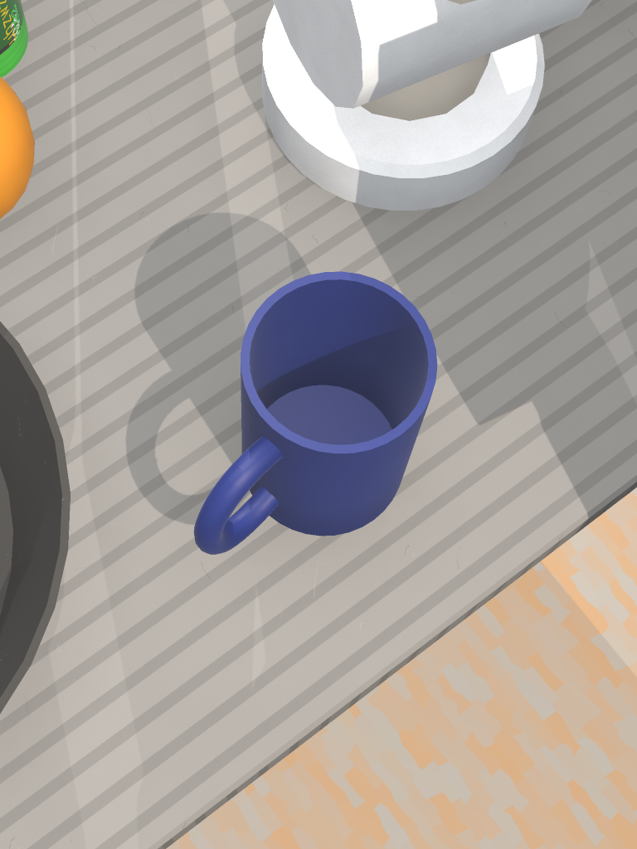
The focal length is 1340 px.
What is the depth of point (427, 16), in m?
0.47
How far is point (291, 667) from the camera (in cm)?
50.7
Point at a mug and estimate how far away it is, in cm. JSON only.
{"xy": [323, 390], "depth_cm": 54.2}
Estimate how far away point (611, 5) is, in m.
0.62
